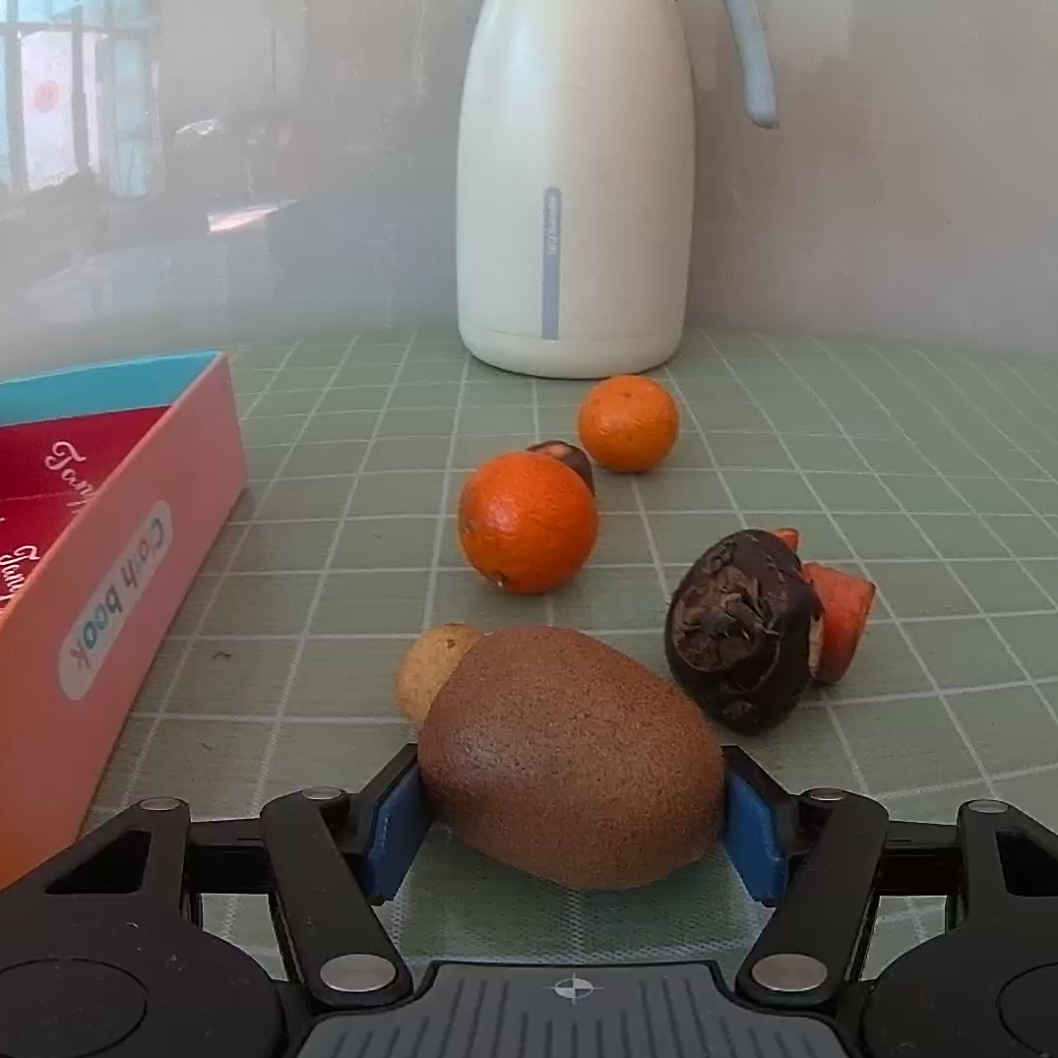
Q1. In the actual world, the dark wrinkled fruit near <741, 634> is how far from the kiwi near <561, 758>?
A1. 6.5 centimeters

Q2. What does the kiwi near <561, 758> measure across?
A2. 5.6 centimeters

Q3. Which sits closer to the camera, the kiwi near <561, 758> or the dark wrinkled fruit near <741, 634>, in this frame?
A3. The kiwi

